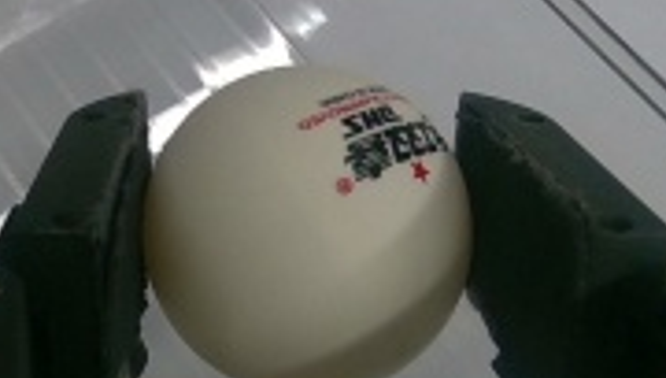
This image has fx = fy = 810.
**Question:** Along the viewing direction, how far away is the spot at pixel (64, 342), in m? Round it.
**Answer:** About 0.07 m

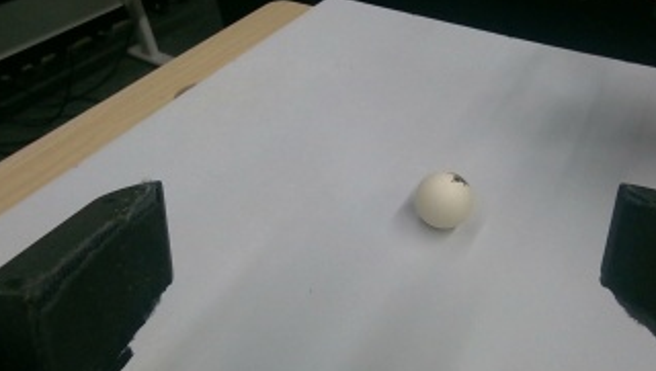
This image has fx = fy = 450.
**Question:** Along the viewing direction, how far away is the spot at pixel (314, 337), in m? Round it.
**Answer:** About 0.27 m

